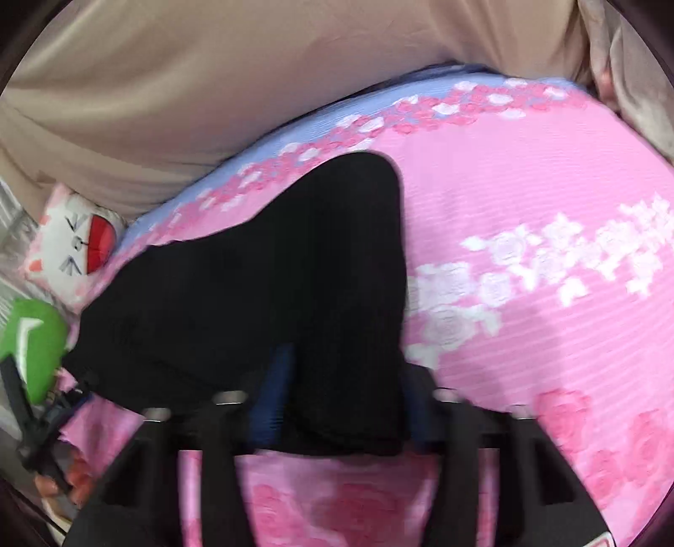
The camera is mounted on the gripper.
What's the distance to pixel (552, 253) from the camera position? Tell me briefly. Looking through the camera, pixel (552, 253) is about 0.115 metres away.
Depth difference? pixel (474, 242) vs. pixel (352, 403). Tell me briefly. The depth gap between pixel (352, 403) and the farther pixel (474, 242) is 0.046 metres.
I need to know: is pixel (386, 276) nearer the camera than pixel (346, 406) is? no
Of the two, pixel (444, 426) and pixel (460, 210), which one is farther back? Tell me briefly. Of pixel (444, 426) and pixel (460, 210), the more distant from the viewpoint is pixel (460, 210).
